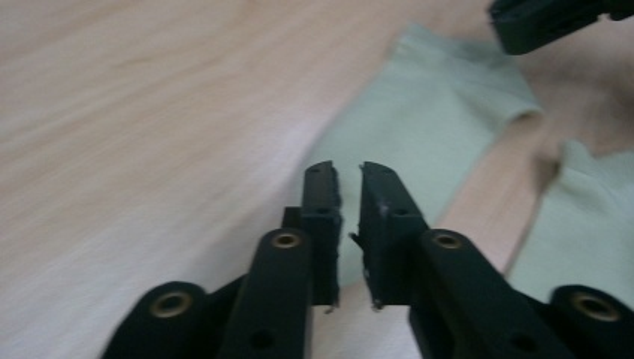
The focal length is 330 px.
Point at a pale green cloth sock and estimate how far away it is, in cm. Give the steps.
Pixel: (420, 123)
Edges: (367, 88), (463, 179)
Size in the image = sqrt((463 - 367)^2 + (179 - 88)^2) = 132 px
Physical size: about 7.4 cm
Depth = focal length * physical size / size in the image = 330 * 7.4 / 132 = 18.5 cm
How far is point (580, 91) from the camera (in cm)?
21.2
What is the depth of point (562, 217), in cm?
16.4
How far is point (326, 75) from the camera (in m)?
0.193
